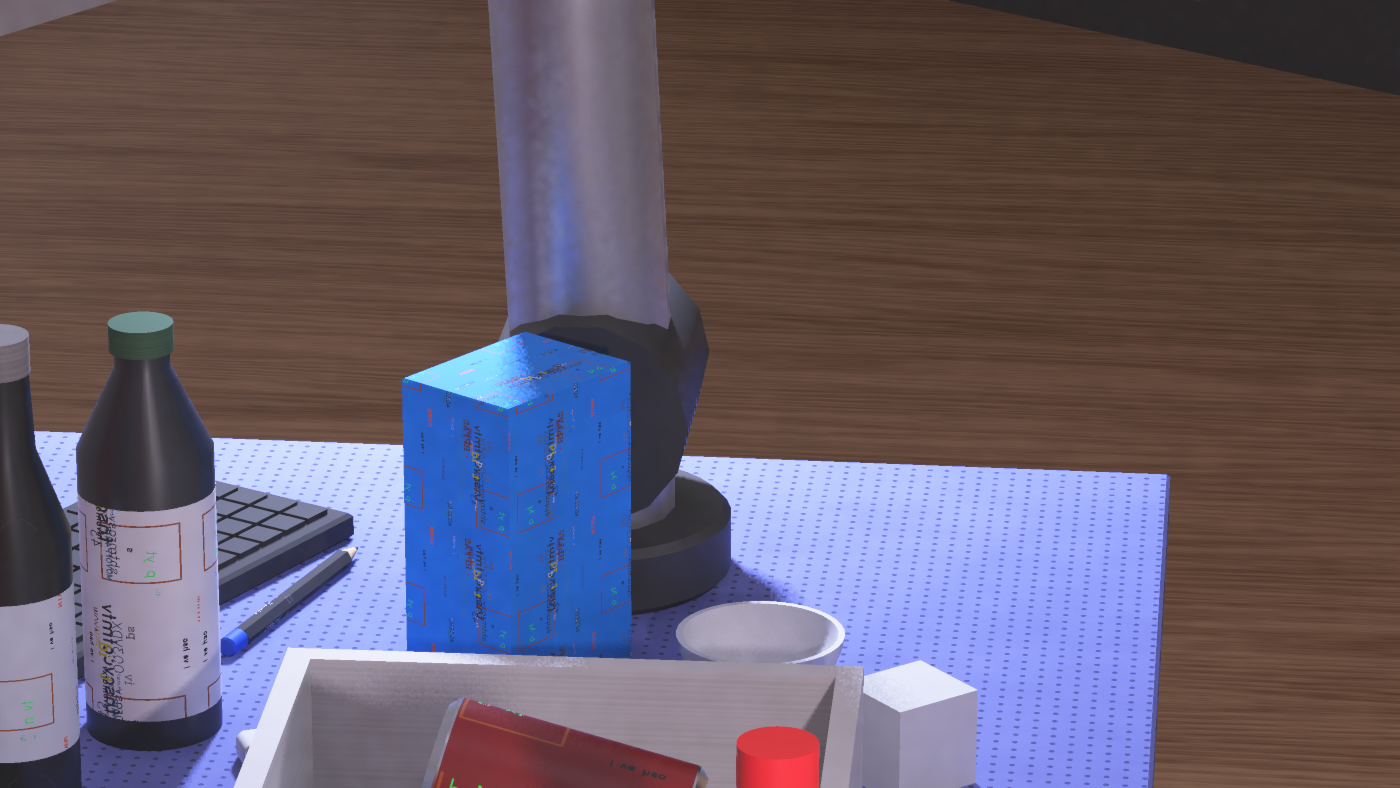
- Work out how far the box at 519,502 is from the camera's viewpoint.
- 252 cm.
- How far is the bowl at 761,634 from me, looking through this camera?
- 260 cm.
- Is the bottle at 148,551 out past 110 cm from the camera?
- Yes.
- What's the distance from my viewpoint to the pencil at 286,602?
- 266 cm.
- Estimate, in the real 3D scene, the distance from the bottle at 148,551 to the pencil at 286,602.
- 19 cm.
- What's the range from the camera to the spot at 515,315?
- 266 cm.
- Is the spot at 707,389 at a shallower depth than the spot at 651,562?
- No.
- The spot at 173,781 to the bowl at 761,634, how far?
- 31 cm.
